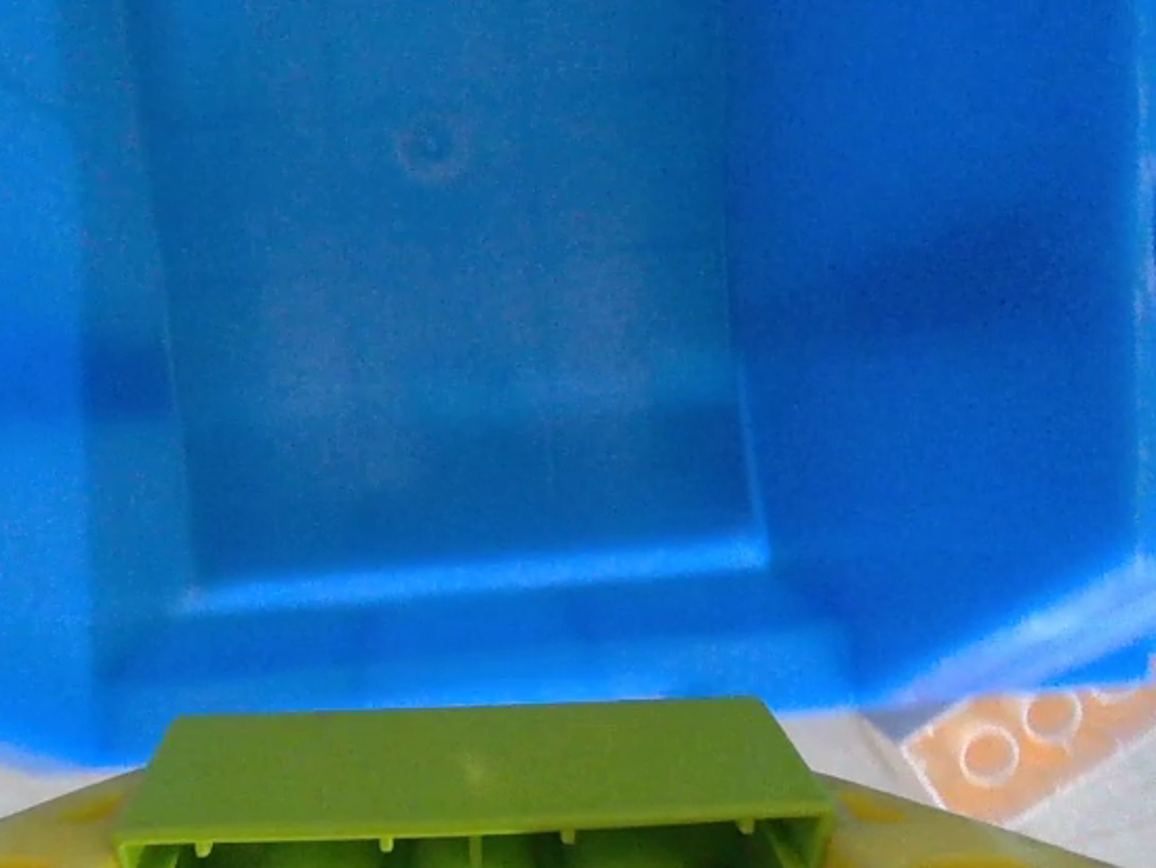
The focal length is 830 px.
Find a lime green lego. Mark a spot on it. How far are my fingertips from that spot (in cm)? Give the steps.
Where the fingertips would meet: at (477, 821), depth ≈ 9.3 cm
Lime green lego: at (512, 858), depth ≈ 7.8 cm
Forward = object depth - fingertip depth = 7.8 - 9.3 = -1.5 cm
Right of the fingertips ≈ 0.3 cm
Down from the fingertips ≈ -0.2 cm
Distance = √(forward² + right² + down²) = √((-1.5)² + 0.3² + (-0.2)²) = 1.5 cm
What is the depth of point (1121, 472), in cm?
8.2
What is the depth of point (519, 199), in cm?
18.1
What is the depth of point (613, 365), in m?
0.185
